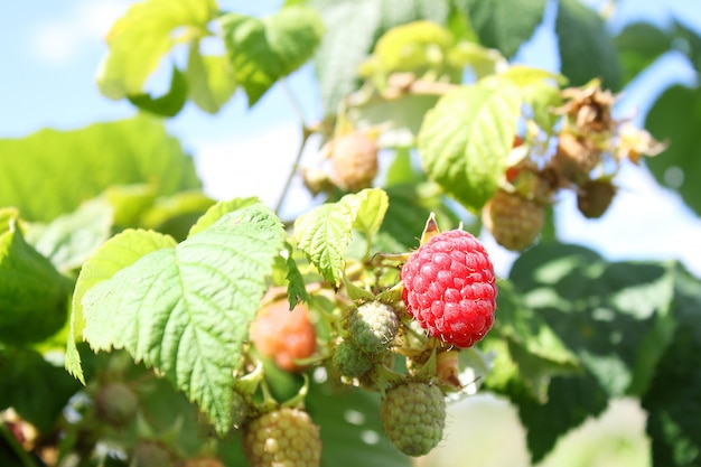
**Question:** what is distance of the green leaf at (190, 307) to the camera
Measure in cm. Format: JSON
**Answer:** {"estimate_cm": 26.0}

**Question:** Which is closest to the camera between the spot at pixel (167, 309) and the spot at pixel (504, 353)? Format: JSON
**Answer:** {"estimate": "spot at pixel (167, 309)"}

**Question:** is the camera less than 60 cm away from the unripe green raspberry at (413, 417)
Format: JSON
**Answer:** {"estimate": true}

**Question:** distance from camera to the ripe red raspberry at (451, 288)? Measure in cm. Format: JSON
**Answer:** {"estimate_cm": 27.0}

**Question:** Q: distance between the spot at pixel (504, 311) and the ripe red raspberry at (451, 288)? Measure in cm. Format: JSON
**Answer:** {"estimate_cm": 10.5}

